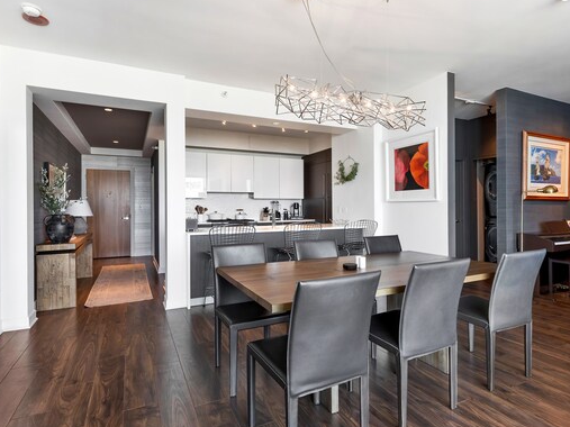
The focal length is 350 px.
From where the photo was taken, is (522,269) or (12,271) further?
(12,271)

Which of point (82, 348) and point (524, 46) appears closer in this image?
point (82, 348)

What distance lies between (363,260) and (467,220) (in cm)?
461

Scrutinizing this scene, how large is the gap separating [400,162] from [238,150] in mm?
3270

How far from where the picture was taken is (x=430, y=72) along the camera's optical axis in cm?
408

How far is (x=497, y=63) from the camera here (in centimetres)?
379

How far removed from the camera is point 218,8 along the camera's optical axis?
2.76 m

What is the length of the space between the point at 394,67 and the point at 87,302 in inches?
180

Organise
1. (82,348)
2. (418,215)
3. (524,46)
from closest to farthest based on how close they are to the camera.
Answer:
(82,348) → (524,46) → (418,215)

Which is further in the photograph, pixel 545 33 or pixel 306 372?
pixel 545 33

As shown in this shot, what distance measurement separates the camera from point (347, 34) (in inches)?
125

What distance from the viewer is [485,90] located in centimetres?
465

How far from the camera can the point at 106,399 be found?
2116 millimetres

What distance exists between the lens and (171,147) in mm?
4039

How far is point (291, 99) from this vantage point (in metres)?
2.67

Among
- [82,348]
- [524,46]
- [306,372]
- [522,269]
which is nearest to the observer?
[306,372]

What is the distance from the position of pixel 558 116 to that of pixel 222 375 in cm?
583

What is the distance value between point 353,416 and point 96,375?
1.75 m

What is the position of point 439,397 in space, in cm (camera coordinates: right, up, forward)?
(93, -111, 209)

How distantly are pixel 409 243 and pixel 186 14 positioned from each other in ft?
12.0

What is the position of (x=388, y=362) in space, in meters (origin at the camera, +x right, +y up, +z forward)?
(0.77, -1.11, 2.58)

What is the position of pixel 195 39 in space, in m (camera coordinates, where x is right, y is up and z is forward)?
(-0.83, 1.61, 3.26)

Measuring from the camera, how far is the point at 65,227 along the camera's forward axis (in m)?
4.26
